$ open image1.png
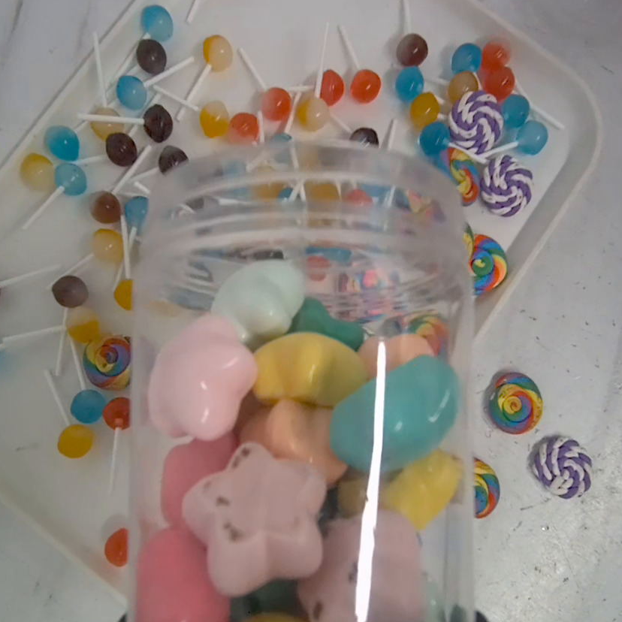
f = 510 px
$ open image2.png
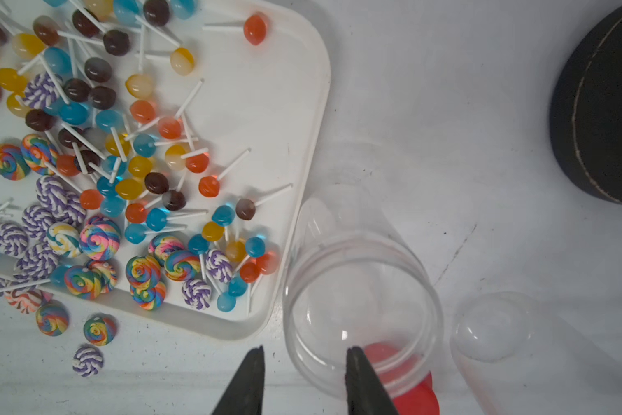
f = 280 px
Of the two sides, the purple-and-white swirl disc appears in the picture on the left.
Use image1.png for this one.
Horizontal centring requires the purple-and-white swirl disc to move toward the left.
